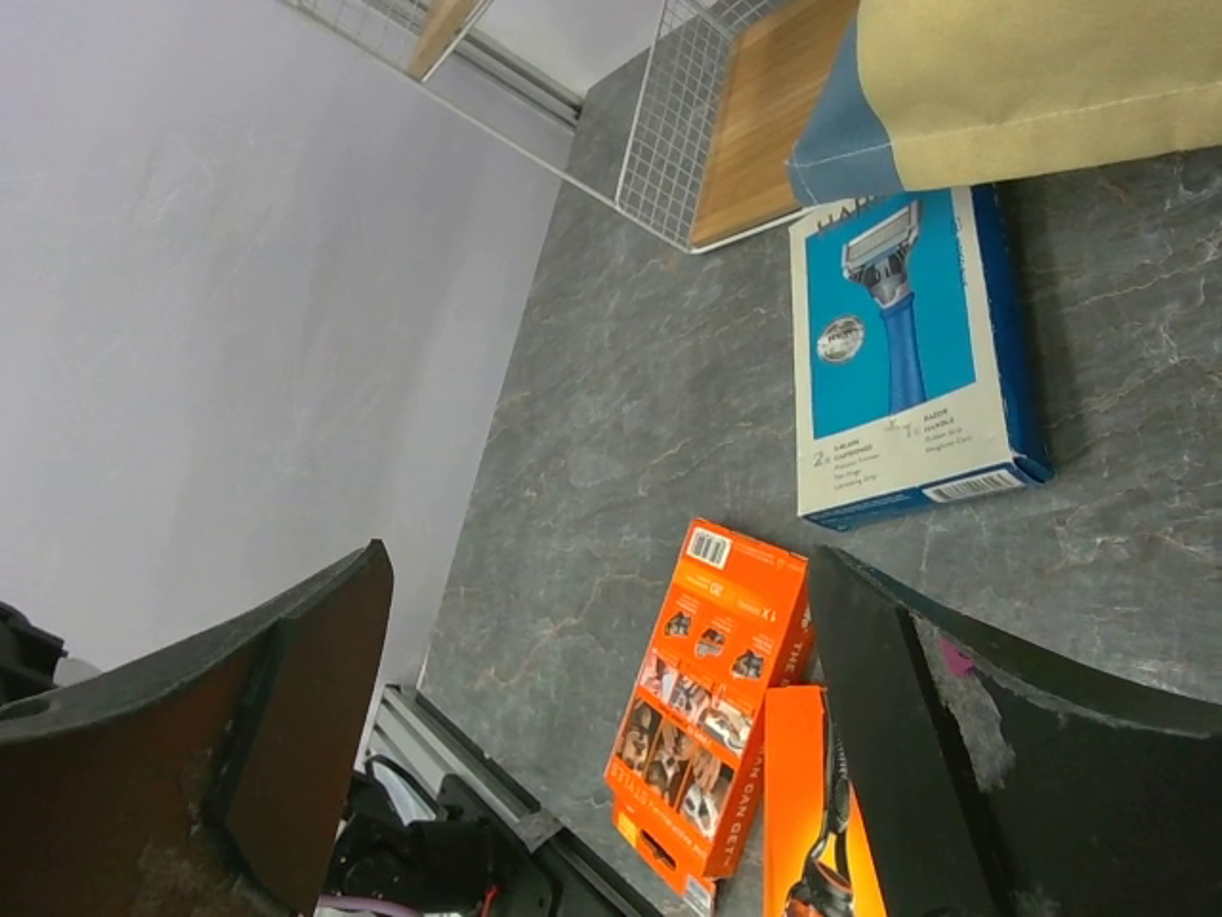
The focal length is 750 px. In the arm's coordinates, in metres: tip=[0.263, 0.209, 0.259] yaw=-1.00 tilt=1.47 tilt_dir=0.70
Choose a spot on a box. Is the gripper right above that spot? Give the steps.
Box: pixel (909, 363)
Going straight down, the gripper lands at: (1118, 717)
Error right in the image ≈ -0.024 m
Error up in the image ≈ 0.166 m
Image right, in the arm's axes = (cos(yaw), sin(yaw)) = (cos(-1.00), sin(-1.00)) = (0.540, -0.841)
Image up, in the arm's axes = (-sin(yaw), cos(yaw)) = (0.841, 0.540)
Move = error right * image right + error up * image up = -0.024 * (0.540, -0.841) + 0.166 * (0.841, 0.540) = (0.127, 0.110) m
Goal = tip + move = (0.263, 0.209) + (0.127, 0.110) = (0.390, 0.319) m
Distance to move = sqrt(0.127^2 + 0.110^2) = 0.168 m
Lined up (within 0.02 m)? 0.168 >= 0.02, so no
